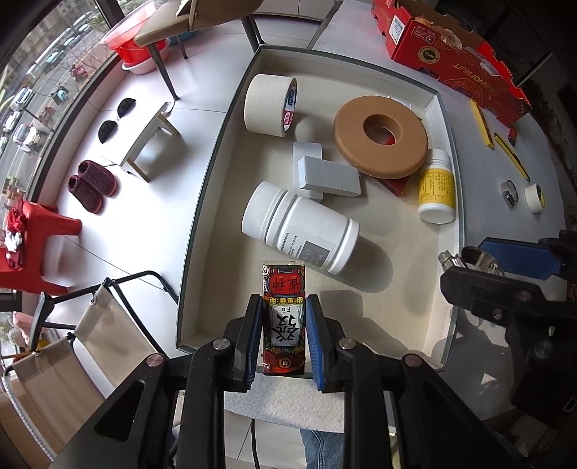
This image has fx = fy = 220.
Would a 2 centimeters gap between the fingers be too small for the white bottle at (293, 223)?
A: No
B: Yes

B

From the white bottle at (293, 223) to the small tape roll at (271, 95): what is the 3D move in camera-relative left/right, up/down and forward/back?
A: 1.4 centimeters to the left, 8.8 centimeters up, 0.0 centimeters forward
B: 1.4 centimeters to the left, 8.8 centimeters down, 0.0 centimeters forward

A

